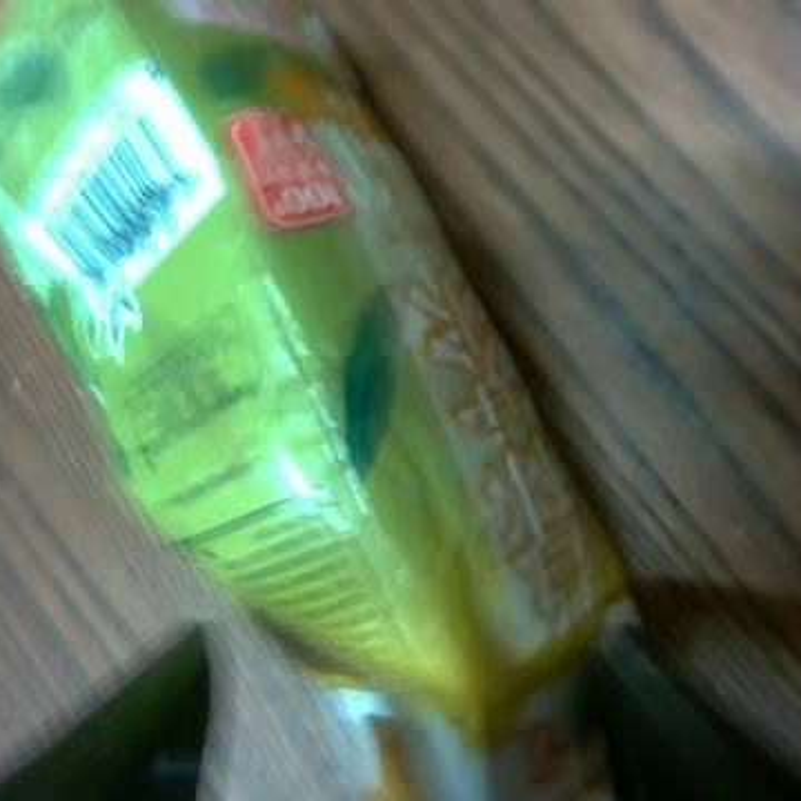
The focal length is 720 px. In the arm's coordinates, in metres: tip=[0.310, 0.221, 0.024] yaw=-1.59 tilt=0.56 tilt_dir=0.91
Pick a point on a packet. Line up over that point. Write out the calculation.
Packet: at (190, 179)
Spot straight below the gripper: (401, 662)
Gap right in the image ≈ -0.018 m
Gap up in the image ≈ 0.061 m
Image right, in the arm's axes = (cos(yaw), sin(yaw)) = (cos(-1.59), sin(-1.59)) = (-0.019, -1.000)
Image up, in the arm's axes = (-sin(yaw), cos(yaw)) = (1.000, -0.019)
Move = gap right * image right + gap up * image up = -0.018 * (-0.019, -1.000) + 0.061 * (1.000, -0.019) = (0.061, 0.017) m
New position = tip + move = (0.310, 0.221) + (0.061, 0.017) = (0.371, 0.238) m
Distance to move = sqrt(0.061^2 + 0.017^2) = 0.063 m
Lined up before moving (within 0.02 m)? 0.063 >= 0.02, so no
